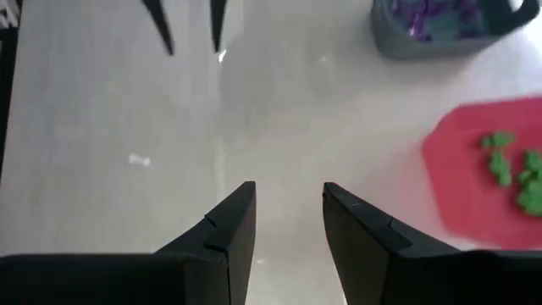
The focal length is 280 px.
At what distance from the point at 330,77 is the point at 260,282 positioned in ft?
0.79

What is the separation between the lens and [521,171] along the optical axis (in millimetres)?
285

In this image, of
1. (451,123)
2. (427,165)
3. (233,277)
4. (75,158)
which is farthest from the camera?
(75,158)

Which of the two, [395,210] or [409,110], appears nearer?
[395,210]

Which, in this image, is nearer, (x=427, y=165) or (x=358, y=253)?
(x=358, y=253)

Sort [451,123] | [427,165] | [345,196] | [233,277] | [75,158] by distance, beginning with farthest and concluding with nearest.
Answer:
[75,158] > [427,165] > [451,123] > [345,196] > [233,277]

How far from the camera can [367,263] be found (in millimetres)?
72

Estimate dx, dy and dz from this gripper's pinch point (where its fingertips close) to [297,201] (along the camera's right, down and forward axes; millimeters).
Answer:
(19, 32, 184)

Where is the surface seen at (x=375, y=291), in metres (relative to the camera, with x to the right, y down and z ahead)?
(0.026, 0.034, 0.068)

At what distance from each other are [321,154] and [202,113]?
145 mm

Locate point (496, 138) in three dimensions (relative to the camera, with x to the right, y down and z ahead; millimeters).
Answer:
(239, -15, 289)

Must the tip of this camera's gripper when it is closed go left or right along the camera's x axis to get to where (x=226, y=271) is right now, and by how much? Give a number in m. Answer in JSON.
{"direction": "left", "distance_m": 0.020}

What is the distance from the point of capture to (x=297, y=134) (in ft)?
1.03

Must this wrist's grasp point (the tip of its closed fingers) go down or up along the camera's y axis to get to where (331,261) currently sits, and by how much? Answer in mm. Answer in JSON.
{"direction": "down", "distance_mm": 90}

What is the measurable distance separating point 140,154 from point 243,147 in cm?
11.8

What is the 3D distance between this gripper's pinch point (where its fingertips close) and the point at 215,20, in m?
0.15

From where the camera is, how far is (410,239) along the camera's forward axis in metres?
0.06

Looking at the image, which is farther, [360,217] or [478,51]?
[478,51]

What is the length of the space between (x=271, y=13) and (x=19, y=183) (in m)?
0.36

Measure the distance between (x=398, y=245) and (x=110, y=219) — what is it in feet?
1.03

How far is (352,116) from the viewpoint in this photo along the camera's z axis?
0.32 m

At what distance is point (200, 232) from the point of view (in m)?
0.07

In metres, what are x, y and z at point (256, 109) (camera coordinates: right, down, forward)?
(-0.016, -0.050, 0.322)

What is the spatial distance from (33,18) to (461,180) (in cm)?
56.3

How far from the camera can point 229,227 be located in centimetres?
7.0

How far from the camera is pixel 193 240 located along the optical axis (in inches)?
2.49

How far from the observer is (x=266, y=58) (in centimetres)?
34.0
